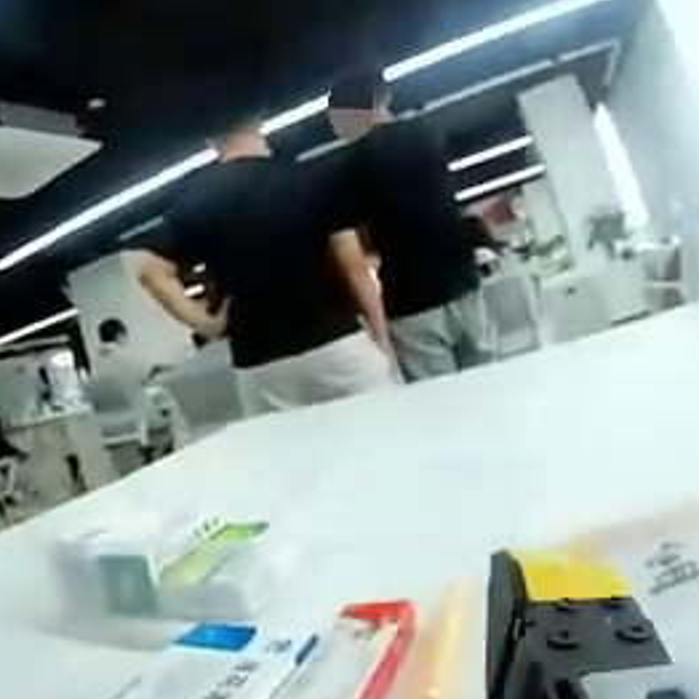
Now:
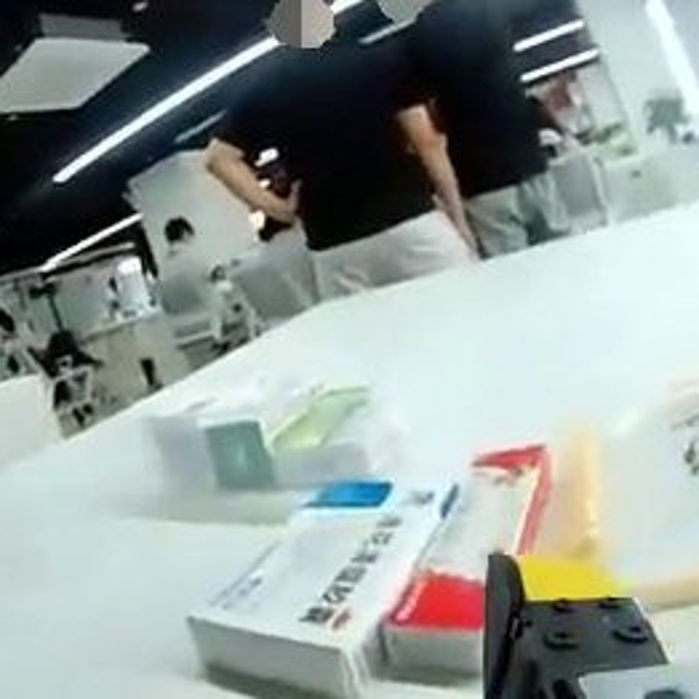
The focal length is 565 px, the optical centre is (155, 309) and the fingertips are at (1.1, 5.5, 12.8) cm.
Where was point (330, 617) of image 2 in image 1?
out of view
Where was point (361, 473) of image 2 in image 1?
[234, 613]
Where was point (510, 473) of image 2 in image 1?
[370, 626]
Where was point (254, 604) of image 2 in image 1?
out of view
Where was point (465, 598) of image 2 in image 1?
out of view
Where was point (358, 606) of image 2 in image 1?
out of view
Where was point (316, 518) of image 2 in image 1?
[182, 655]
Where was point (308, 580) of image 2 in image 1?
out of view
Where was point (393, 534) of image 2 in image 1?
[247, 678]
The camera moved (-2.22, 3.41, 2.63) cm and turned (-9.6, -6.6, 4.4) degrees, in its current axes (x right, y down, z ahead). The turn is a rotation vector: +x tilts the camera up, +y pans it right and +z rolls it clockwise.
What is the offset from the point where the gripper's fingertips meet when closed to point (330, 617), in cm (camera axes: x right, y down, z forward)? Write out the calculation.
In image 1: out of view, so can't triangulate
Estimated depth ~ 18.5 cm
Right of the camera ~ 6.7 cm
Down from the camera ~ 11.8 cm
From the fingertips = (right, down, depth) - fingertips = (6.7, 11.8, 18.5) - (1.1, 5.5, 12.8) = (5.6, 6.3, 5.7) cm
Would the fingertips close on that exact spot? no
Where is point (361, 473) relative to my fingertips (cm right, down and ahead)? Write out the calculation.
In image 1: (234, 613)
Lens distortion: too large to triangulate
Estimated depth ~ 34.9 cm
Right of the camera ~ 13.8 cm
Down from the camera ~ 11.0 cm
From the fingertips = (right, down, depth) - fingertips = (13.8, 11.0, 34.9) - (1.1, 5.5, 12.8) = (12.7, 5.5, 22.1) cm
Would the fingertips close on that exact spot? no
